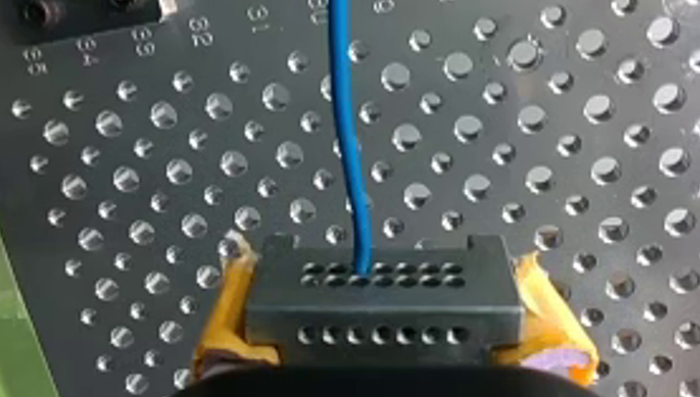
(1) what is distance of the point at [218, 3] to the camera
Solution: around 0.241 m
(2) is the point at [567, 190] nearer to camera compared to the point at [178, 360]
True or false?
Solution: true
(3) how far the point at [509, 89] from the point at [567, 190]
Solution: around 0.038 m
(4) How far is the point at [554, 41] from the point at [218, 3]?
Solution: around 0.105 m
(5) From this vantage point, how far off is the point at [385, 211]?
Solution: around 0.254 m
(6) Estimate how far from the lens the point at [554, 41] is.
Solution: around 0.226 m
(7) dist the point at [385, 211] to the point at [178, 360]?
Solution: around 0.101 m
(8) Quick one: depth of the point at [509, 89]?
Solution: around 0.233 m
